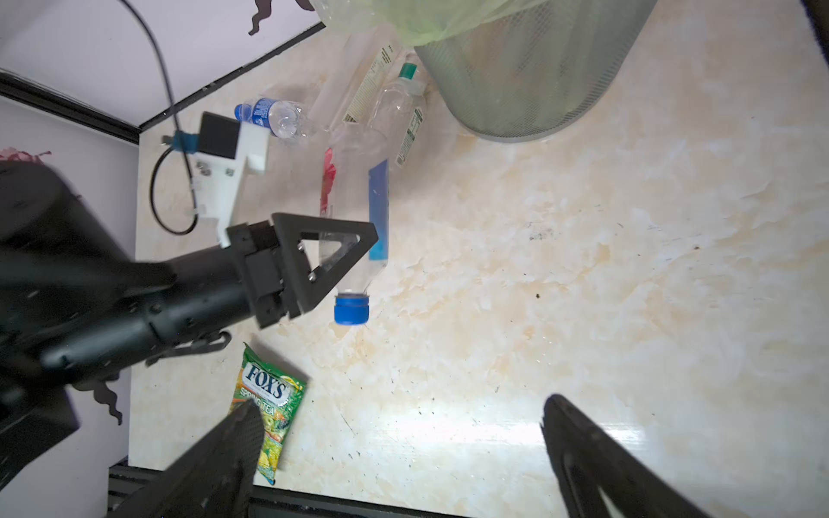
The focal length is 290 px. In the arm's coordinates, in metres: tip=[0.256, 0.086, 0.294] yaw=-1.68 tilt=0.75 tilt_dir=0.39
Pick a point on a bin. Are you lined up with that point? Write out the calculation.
Bin: pixel (529, 67)
Where the gripper would land if lowered vertically: (494, 329)
Error right in the image: about 0.055 m
Error up in the image: about 0.199 m
Image right, in the arm's axes = (cos(yaw), sin(yaw)) = (cos(-1.68), sin(-1.68)) = (-0.109, -0.994)
Image up, in the arm's axes = (-sin(yaw), cos(yaw)) = (0.994, -0.109)
Move = error right * image right + error up * image up = 0.055 * (-0.109, -0.994) + 0.199 * (0.994, -0.109) = (0.192, -0.076) m
Goal = tip + move = (0.256, 0.086) + (0.192, -0.076) = (0.448, 0.010) m
Distance to move = sqrt(0.192^2 + (-0.076)^2) = 0.206 m
Lined up (within 0.02 m)? 0.206 >= 0.02, so no
